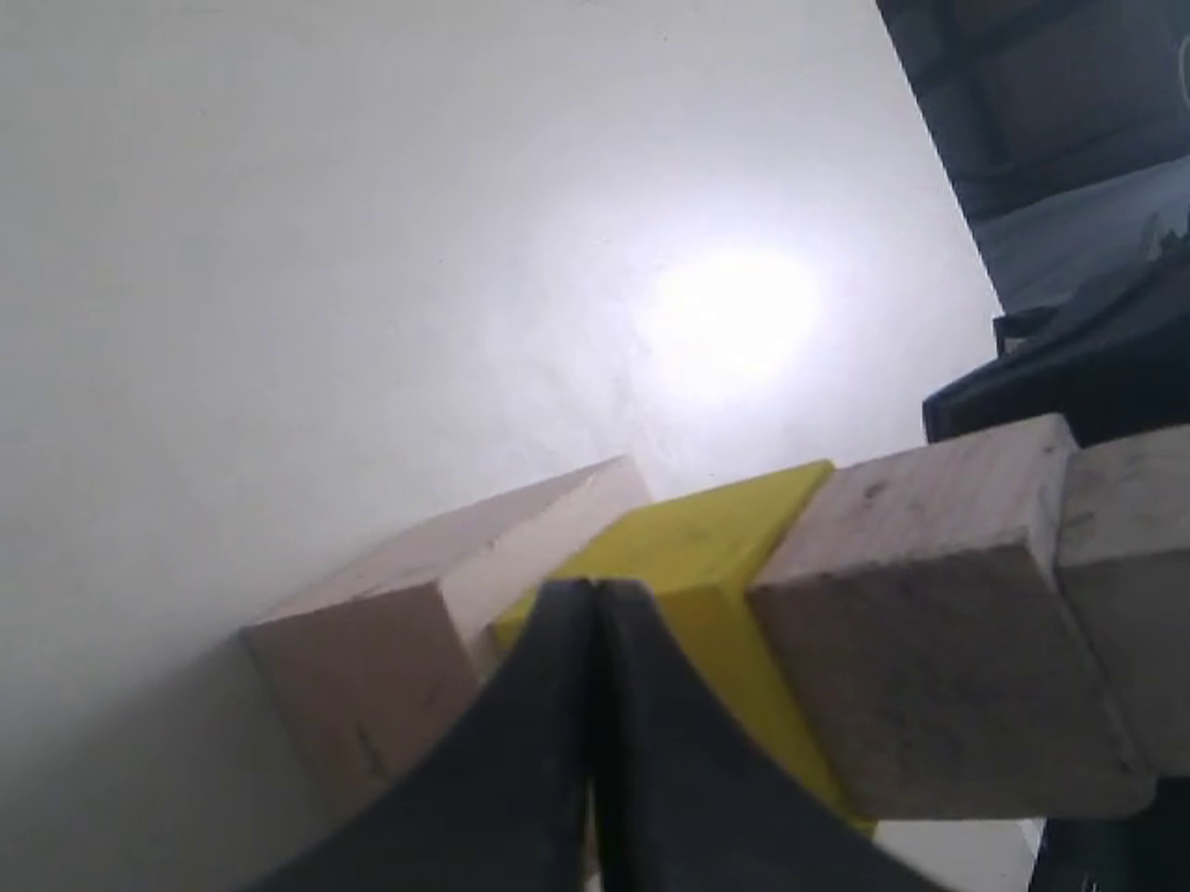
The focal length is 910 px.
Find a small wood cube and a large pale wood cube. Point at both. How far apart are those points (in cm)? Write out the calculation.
Small wood cube: pixel (1125, 515), depth ≈ 14.2 cm
Large pale wood cube: pixel (932, 651), depth ≈ 14.8 cm
Gap in the image plane ≈ 3.5 cm
Depth gap = 14.8 - 14.2 = 0.6 cm
Total distance = √(gap in the image plane² + depth gap²) = √(3.5² + 0.6²) = 3.6 cm
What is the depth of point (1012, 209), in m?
2.290
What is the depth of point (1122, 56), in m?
2.351
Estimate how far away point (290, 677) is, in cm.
23.1
